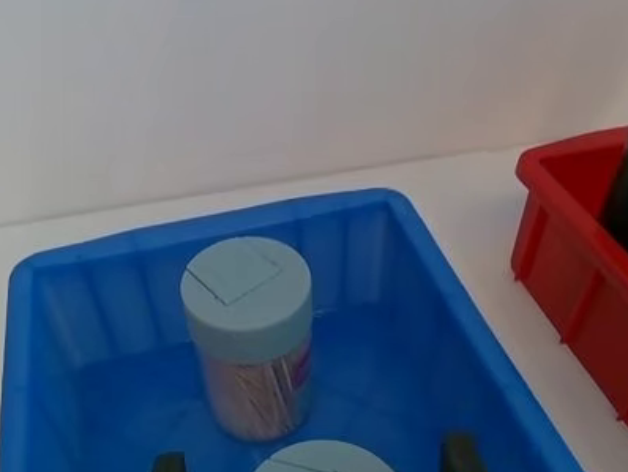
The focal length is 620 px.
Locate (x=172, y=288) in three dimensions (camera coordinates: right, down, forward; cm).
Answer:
(-6.3, 2.3, 27.5)

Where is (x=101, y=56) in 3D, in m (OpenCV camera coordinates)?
(-0.111, -0.094, 0.323)

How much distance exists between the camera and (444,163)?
43.1cm

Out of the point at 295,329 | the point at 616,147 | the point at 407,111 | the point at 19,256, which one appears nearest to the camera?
the point at 295,329

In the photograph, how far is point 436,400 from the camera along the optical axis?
265 millimetres

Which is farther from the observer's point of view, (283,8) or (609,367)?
(283,8)

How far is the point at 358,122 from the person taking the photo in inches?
15.64

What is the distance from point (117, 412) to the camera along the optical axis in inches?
10.67

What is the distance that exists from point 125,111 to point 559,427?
275mm

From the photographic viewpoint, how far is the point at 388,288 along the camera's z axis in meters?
0.30

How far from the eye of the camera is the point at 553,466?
188 mm

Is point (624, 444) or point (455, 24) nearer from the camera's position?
point (624, 444)

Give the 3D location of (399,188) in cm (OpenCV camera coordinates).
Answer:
(5.5, -3.0, 40.9)

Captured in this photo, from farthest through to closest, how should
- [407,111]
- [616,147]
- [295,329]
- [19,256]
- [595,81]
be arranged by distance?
[595,81]
[407,111]
[19,256]
[616,147]
[295,329]

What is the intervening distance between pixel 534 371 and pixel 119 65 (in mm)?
263

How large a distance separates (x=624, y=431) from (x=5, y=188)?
34.8cm

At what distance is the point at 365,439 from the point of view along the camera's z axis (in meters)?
0.27

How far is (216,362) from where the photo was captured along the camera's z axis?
222 millimetres

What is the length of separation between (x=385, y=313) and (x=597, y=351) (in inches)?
3.88

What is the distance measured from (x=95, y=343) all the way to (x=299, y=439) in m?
0.10

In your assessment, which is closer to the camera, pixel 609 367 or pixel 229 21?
pixel 609 367

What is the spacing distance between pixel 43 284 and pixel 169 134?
0.14 metres

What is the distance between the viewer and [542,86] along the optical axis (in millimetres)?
419
